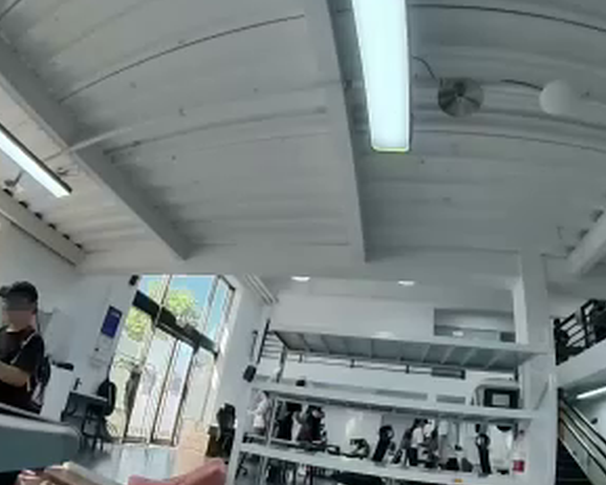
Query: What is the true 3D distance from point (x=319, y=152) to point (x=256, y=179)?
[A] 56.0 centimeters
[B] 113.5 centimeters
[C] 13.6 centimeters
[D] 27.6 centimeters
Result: A
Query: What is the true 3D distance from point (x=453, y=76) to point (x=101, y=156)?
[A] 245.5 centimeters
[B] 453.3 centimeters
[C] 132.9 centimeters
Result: A
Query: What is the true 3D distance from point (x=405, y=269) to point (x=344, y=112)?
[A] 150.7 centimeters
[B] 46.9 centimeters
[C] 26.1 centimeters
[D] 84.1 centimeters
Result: A
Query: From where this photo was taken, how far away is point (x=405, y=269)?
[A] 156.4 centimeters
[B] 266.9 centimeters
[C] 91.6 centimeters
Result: B
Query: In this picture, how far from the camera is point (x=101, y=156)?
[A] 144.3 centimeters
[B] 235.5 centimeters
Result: B
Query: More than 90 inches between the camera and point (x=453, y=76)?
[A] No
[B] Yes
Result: A
